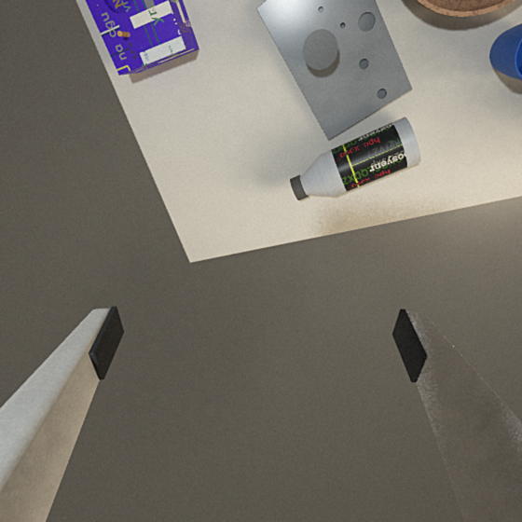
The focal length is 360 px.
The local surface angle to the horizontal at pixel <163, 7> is 0 deg.
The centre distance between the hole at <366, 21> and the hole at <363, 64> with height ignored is 4 cm.
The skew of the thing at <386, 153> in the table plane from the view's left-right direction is 26 deg.
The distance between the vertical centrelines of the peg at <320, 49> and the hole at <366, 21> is 5 cm.
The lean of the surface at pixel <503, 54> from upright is 4 deg.
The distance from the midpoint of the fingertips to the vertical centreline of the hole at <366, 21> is 12 cm.
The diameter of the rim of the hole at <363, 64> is 1 cm.
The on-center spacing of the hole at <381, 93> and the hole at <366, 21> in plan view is 7 cm.
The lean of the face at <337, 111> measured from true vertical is 90 deg.
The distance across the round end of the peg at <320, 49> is 4 cm.
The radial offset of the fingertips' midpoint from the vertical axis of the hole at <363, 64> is 9 cm.
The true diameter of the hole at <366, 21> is 2 cm.
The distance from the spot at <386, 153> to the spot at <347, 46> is 12 cm.
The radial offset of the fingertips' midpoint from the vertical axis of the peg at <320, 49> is 7 cm.
